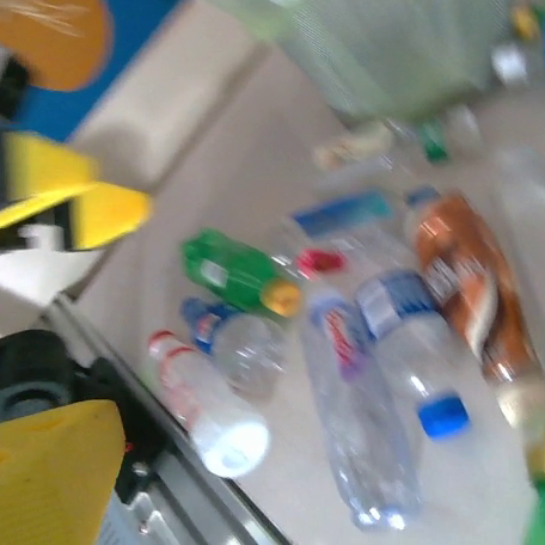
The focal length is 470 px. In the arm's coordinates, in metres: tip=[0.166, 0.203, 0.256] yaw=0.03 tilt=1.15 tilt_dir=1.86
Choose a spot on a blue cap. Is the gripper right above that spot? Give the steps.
Blue cap: pixel (444, 416)
Spot straight below the gripper: (535, 527)
Offset right in the picture: about -0.040 m
Offset up in the picture: about 0.063 m
Picture right, in the arm's axes = (cos(yaw), sin(yaw)) = (cos(0.03), sin(0.03)) = (1.000, 0.030)
Picture up, in the arm's axes = (-sin(yaw), cos(yaw)) = (-0.030, 1.000)
Move = offset right * picture right + offset up * picture up = -0.040 * (1.000, 0.030) + 0.063 * (-0.030, 1.000) = (-0.042, 0.062) m
Goal = tip + move = (0.166, 0.203) + (-0.042, 0.062) = (0.124, 0.265) m
Distance to move = sqrt((-0.042)^2 + 0.062^2) = 0.075 m
Lined up (within 0.02 m)? 0.075 >= 0.02, so no
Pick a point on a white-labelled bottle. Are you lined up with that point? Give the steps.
White-labelled bottle: pixel (228, 434)
Spot straight below the gripper: (535, 527)
Offset right in the picture: about -0.198 m
Offset up in the picture: about 0.067 m
Picture right, in the arm's axes = (cos(yaw), sin(yaw)) = (cos(0.03), sin(0.03)) = (1.000, 0.030)
Picture up, in the arm's axes = (-sin(yaw), cos(yaw)) = (-0.030, 1.000)
Move = offset right * picture right + offset up * picture up = -0.198 * (1.000, 0.030) + 0.067 * (-0.030, 1.000) = (-0.200, 0.061) m
Goal = tip + move = (0.166, 0.203) + (-0.200, 0.061) = (-0.034, 0.264) m
Distance to move = sqrt((-0.200)^2 + 0.061^2) = 0.209 m
Lined up (within 0.02 m)? 0.209 >= 0.02, so no
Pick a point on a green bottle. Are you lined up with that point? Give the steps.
Green bottle: pixel (237, 270)
Spot straight below the gripper: (535, 527)
Offset right in the picture: about -0.215 m
Offset up in the picture: about 0.221 m
Picture right, in the arm's axes = (cos(yaw), sin(yaw)) = (cos(0.03), sin(0.03)) = (1.000, 0.030)
Picture up, in the arm's axes = (-sin(yaw), cos(yaw)) = (-0.030, 1.000)
Move = offset right * picture right + offset up * picture up = -0.215 * (1.000, 0.030) + 0.221 * (-0.030, 1.000) = (-0.222, 0.215) m
Goal = tip + move = (0.166, 0.203) + (-0.222, 0.215) = (-0.056, 0.418) m
Distance to move = sqrt((-0.222)^2 + 0.215^2) = 0.309 m
Lined up (within 0.02 m)? 0.309 >= 0.02, so no
